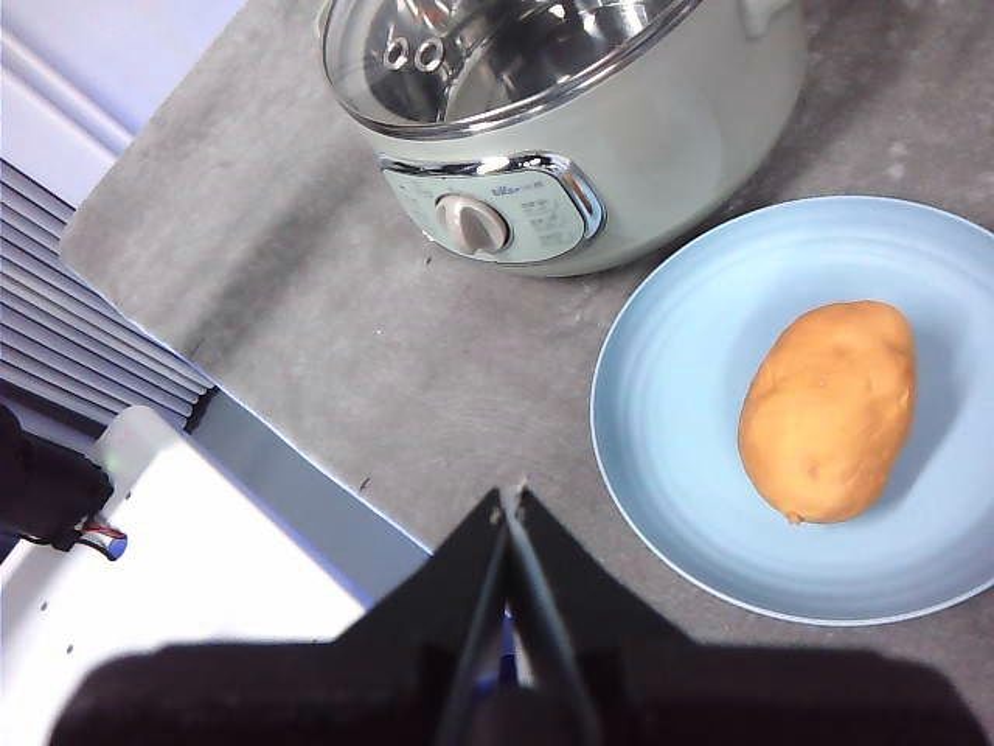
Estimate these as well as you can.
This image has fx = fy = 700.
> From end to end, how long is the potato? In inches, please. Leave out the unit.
3.6
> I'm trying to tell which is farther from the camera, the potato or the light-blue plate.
light-blue plate
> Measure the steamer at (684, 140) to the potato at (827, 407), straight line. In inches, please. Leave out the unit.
5.5
